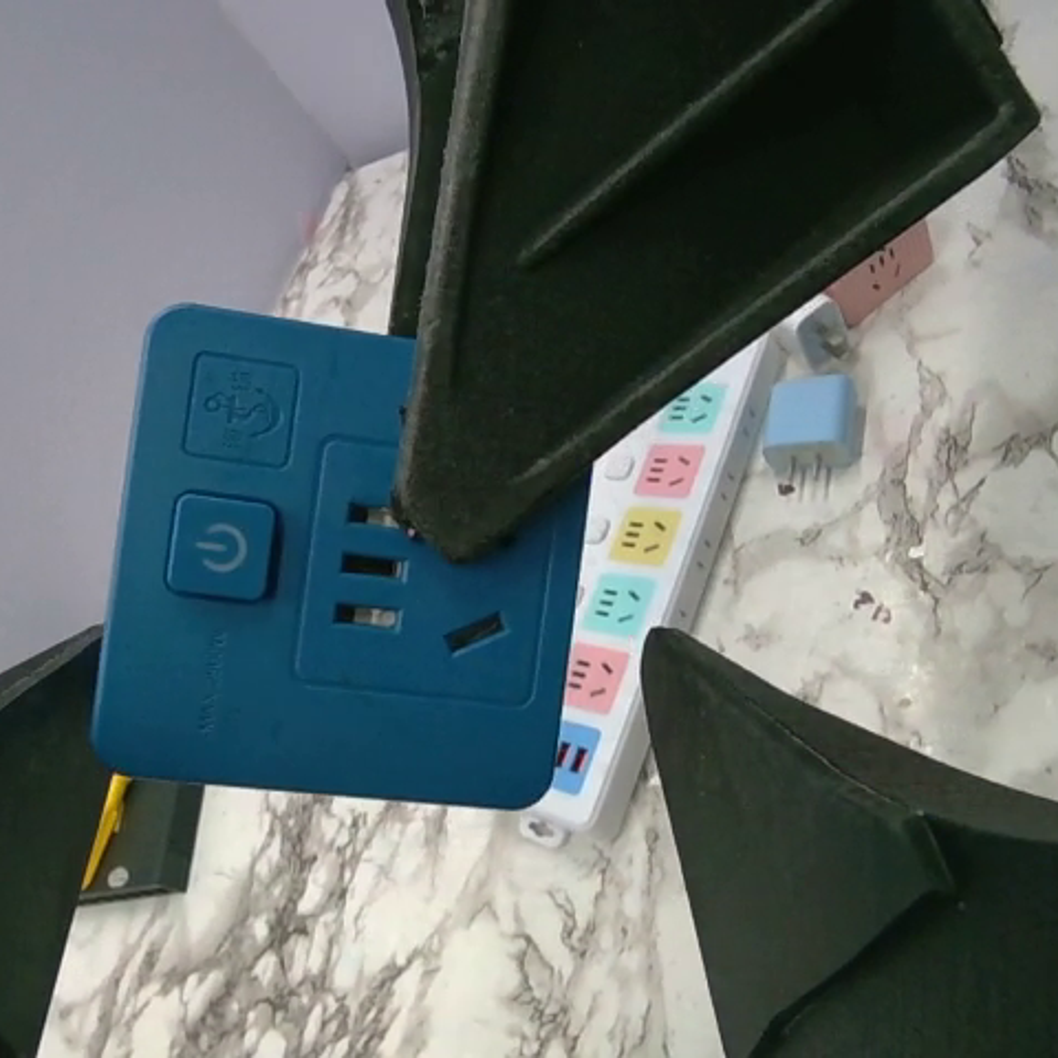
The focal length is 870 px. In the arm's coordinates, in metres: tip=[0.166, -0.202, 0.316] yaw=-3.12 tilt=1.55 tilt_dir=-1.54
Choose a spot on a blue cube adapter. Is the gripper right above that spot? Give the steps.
Blue cube adapter: at (296, 649)
Spot straight below the gripper: (832, 973)
Error right in the image ≈ 0.012 m (measured in the arm's xy plane; from this camera angle, the point appears left of the landing spot)
Error up in the image ≈ -0.020 m (measured in the arm's xy plane; from this camera angle, the point appears above the landing spot)
Image right, in the arm's axes = (cos(yaw), sin(yaw)) = (cos(-3.12), sin(-3.12)) = (-1.000, -0.022)
Image up, in the arm's axes = (-sin(yaw), cos(yaw)) = (0.022, -1.000)
Move = error right × image right + error up × image up = 0.012 × (-1.000, -0.022) + (-0.020) × (0.022, -1.000) = (-0.012, 0.020) m
New position = tip + move = (0.166, -0.202) + (-0.012, 0.020) = (0.154, -0.182) m
Length of the move = √((-0.012)² + 0.020²) = 0.023 m
Lined up (within 0.02 m)? 0.023 ≥ 0.02, so no
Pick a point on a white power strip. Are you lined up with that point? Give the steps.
White power strip: at (668, 483)
Spot straight below the gripper: (832, 973)
Error right in the image ≈ -0.008 m
Error up in the image ≈ 0.242 m
Image right, in the arm's axes = (cos(yaw), sin(yaw)) = (cos(-3.12), sin(-3.12)) = (-1.000, -0.022)
Image up, in the arm's axes = (-sin(yaw), cos(yaw)) = (0.022, -1.000)
Move = error right × image right + error up × image up = -0.008 × (-1.000, -0.022) + 0.242 × (0.022, -1.000) = (0.013, -0.242) m
New position = tip + move = (0.166, -0.202) + (0.013, -0.242) = (0.179, -0.444) m
Length of the move = √(0.013² + (-0.242)²) = 0.242 m
Lined up (within 0.02 m)? 0.242 ≥ 0.02, so no
